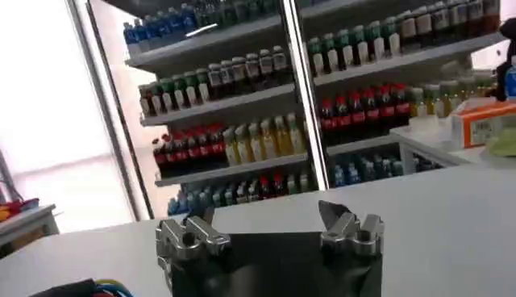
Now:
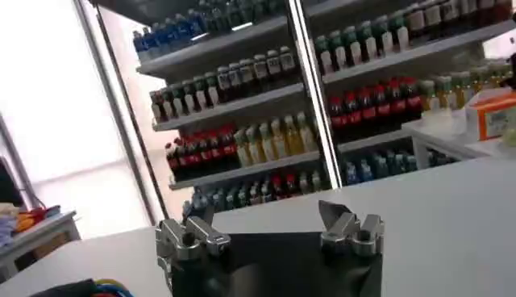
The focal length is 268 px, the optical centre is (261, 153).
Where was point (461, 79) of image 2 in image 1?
[449, 88]
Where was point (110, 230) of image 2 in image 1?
[92, 225]
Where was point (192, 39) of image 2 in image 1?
[184, 35]
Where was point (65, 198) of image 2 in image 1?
[45, 191]
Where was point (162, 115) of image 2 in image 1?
[151, 109]
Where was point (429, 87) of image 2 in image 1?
[418, 94]
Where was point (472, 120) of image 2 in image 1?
[457, 128]
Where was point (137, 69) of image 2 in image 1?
[126, 62]
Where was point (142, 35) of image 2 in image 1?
[133, 27]
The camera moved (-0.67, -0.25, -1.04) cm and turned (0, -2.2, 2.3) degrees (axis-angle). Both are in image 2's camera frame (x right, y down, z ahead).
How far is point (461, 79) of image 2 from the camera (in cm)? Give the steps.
Match in image 1: (449, 88)
Lens distortion: small
Corrected for the turn = (449, 88) rotated by (0, 2.2, -2.3) degrees = (462, 78)
Disparity in x = 462 − 461 = 1 px, too small to triangulate
Estimated depth ≈ 121.2 cm
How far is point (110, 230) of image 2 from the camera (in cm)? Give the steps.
Match in image 1: (92, 225)
Lens distortion: small
Corrected for the turn = (92, 225) rotated by (0, 2.2, -2.3) degrees = (109, 230)
Disparity in x = 109 − 110 = -1 px, too small to triangulate
Estimated depth ≈ 249.2 cm
